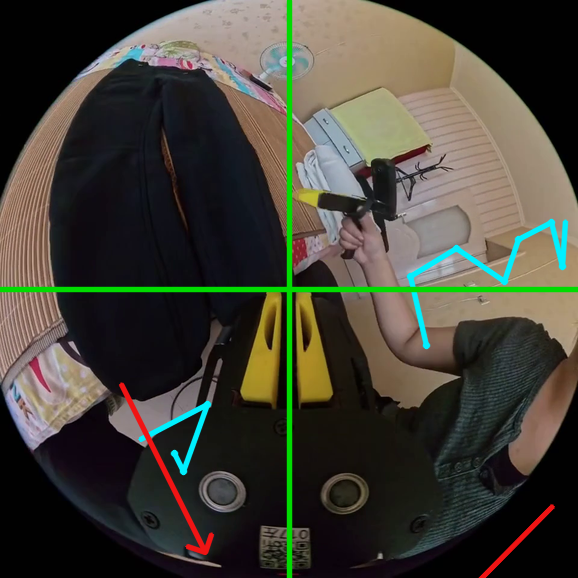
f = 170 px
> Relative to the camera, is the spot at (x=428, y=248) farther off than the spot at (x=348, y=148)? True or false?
True
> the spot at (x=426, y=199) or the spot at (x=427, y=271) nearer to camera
The spot at (x=426, y=199)
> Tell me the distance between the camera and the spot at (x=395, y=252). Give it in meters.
1.89 m
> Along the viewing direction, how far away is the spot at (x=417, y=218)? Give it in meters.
1.59 m
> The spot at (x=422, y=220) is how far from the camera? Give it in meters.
1.56 m
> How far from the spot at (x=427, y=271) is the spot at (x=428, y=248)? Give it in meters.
0.30 m
